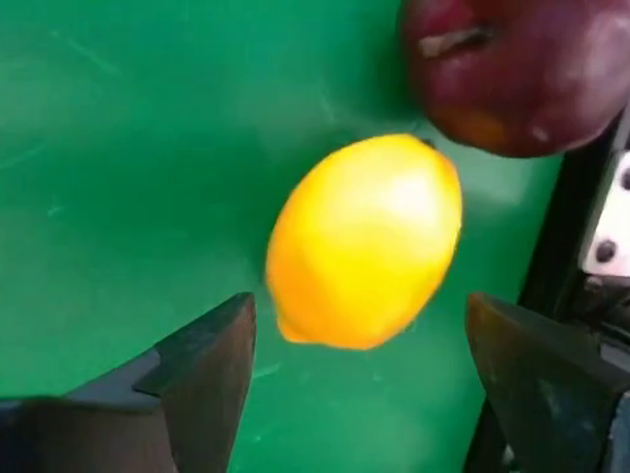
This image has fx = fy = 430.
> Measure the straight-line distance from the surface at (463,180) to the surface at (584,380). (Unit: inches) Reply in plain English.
The surface at (463,180) and the surface at (584,380) sit about 4.4in from each other.
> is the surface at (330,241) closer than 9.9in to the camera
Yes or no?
yes
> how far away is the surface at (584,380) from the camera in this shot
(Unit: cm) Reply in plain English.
The surface at (584,380) is at a depth of 6.3cm.
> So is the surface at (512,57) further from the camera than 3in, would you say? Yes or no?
yes
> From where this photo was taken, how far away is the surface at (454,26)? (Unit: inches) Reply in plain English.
The estimated depth of the surface at (454,26) from the camera is 4.4in.
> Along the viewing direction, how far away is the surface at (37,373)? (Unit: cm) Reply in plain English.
In camera coordinates, the surface at (37,373) has a depth of 13.8cm.
